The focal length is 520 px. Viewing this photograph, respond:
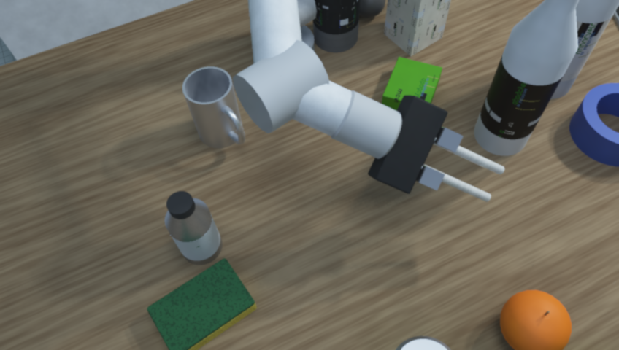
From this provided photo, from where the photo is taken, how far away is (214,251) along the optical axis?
0.664 meters

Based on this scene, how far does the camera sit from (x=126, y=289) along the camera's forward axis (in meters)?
0.660

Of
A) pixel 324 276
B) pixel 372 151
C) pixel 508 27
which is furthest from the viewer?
pixel 508 27

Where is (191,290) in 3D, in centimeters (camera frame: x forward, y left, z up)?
(62.8, 14.3, -14.0)

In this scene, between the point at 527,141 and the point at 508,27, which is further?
the point at 508,27

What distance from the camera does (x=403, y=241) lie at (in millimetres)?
680

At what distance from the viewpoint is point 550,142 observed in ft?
2.473

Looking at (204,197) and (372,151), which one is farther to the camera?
(204,197)

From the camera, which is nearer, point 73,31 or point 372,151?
point 372,151

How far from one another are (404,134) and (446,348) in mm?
221

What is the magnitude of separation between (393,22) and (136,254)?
0.531 meters

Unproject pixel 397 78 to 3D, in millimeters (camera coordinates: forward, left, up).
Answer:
(793, -134, 148)

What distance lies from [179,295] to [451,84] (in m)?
0.516

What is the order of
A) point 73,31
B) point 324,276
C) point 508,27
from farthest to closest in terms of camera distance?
point 73,31 → point 508,27 → point 324,276

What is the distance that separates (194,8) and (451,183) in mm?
594

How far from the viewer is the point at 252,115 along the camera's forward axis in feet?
1.846

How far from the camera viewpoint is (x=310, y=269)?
26.16 inches

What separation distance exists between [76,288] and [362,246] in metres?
0.371

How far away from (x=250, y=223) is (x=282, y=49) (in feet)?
0.864

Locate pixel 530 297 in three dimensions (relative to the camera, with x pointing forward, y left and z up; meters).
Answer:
(0.572, -0.244, -0.135)

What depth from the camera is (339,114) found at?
0.539m

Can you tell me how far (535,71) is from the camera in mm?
600

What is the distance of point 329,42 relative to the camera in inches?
33.39
